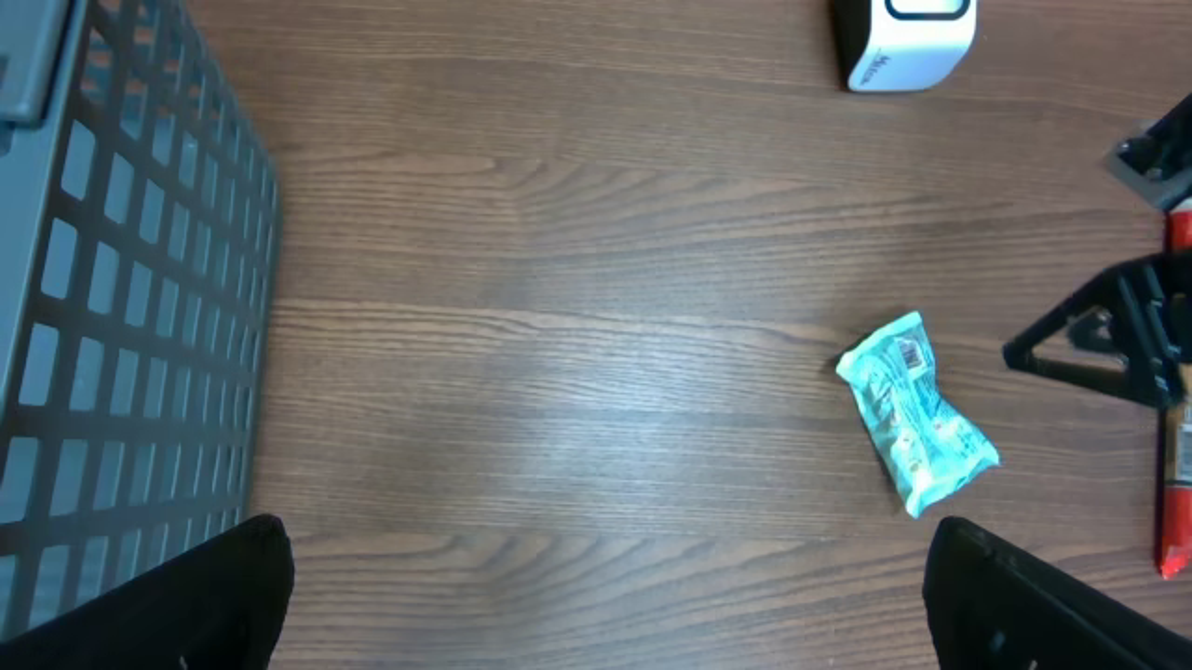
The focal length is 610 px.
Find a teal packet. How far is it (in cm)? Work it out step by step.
Position in the image: (937, 453)
Opposite edges: (870, 336), (957, 490)
Apparent size = sqrt((957 - 870)^2 + (490 - 336)^2) = 177 px
True size: about 12.9 cm
Depth = focal length * true size / apparent size = 610 * 12.9 / 177 = 44.5 cm
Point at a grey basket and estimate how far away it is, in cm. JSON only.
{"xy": [138, 177], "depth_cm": 24.5}
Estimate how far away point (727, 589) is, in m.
0.427
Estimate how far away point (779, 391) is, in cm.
46.1
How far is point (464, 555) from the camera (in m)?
0.414
